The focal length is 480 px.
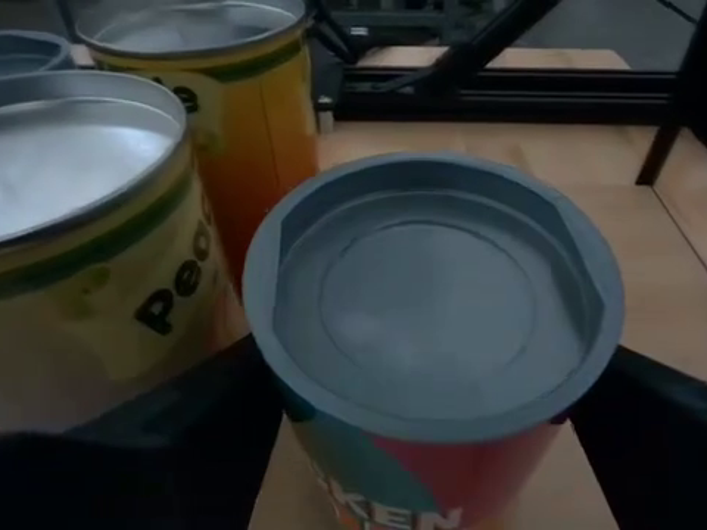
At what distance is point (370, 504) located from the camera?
86 mm

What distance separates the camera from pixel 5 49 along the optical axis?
0.595 ft

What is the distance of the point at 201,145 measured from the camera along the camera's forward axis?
0.475 feet

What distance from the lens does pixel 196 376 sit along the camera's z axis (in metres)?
0.078

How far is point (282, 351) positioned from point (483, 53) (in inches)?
13.98

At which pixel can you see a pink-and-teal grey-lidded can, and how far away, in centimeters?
(433,318), 8.4 centimeters

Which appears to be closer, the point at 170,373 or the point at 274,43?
the point at 170,373

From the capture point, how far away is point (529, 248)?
0.307 ft

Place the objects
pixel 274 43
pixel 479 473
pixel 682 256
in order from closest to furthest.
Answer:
1. pixel 479 473
2. pixel 274 43
3. pixel 682 256

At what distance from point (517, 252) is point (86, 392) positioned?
89mm

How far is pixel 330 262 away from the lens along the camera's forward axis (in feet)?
0.312

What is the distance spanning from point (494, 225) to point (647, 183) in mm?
195

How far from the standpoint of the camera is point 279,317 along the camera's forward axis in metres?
0.083

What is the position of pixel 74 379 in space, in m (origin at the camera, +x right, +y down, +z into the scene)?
(-0.052, 0.021, 0.093)

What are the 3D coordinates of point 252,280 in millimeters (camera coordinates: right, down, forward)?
(-17, 3, 84)

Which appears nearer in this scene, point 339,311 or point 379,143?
point 339,311

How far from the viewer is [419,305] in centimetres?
8.6

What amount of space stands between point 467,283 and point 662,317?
135 millimetres
